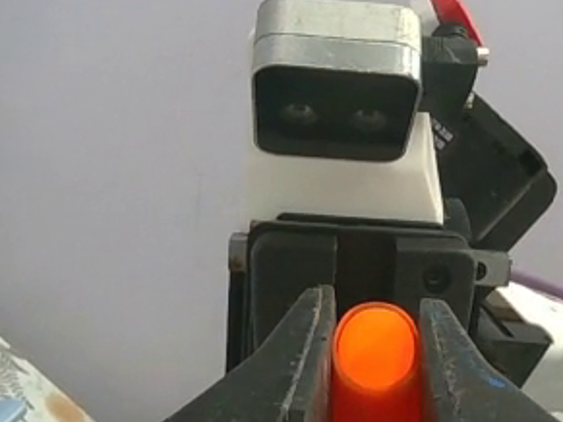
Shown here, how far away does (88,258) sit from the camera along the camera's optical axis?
29.15 inches

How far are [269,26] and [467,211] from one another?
11.7 cm

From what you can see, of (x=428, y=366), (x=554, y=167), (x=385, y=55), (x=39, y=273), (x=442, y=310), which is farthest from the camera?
(x=39, y=273)

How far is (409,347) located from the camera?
12.3cm

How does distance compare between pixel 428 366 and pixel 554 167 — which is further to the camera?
pixel 554 167

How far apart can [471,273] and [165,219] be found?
55.2 centimetres

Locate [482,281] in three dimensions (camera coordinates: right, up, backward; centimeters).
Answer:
(5.9, -2.1, -21.8)

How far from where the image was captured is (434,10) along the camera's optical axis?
0.205 meters

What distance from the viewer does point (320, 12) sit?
0.197 metres

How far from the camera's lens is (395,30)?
7.54 inches

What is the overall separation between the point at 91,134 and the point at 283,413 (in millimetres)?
673

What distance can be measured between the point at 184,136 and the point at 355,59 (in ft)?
1.796

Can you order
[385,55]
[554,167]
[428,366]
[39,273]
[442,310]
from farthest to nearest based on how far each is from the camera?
[39,273], [554,167], [385,55], [442,310], [428,366]

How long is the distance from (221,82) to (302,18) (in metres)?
0.529

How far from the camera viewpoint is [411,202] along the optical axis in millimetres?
217

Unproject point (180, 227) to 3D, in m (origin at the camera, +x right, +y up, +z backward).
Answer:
(-0.092, -0.016, -0.731)

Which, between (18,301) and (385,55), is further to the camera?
(18,301)

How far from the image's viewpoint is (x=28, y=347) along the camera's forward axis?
751mm

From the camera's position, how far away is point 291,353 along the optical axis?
11.0 centimetres

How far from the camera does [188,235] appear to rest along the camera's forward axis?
731 millimetres

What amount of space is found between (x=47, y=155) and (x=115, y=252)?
0.108 meters

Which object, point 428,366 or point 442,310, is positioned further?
point 442,310

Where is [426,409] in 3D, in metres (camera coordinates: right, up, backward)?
(0.017, -0.024, -0.088)
